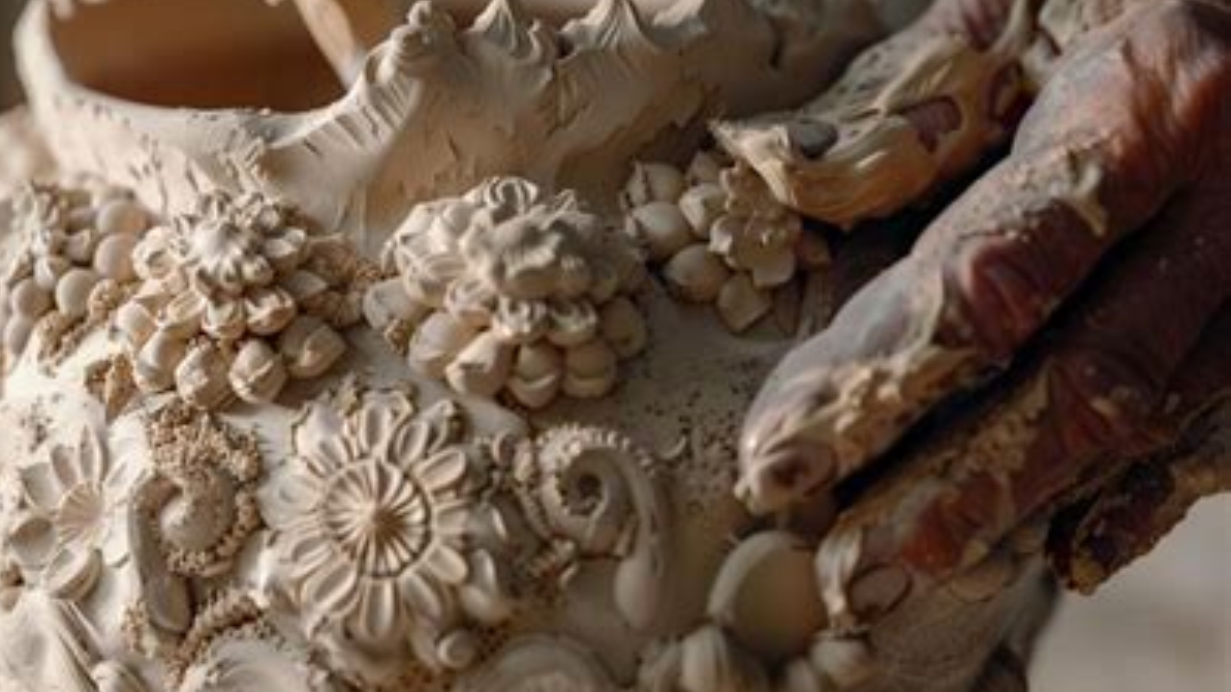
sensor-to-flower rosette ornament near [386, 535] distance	21.6 in.
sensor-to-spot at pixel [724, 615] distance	21.8 in.
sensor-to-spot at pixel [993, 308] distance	21.1 in.
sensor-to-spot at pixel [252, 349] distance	22.2 in.
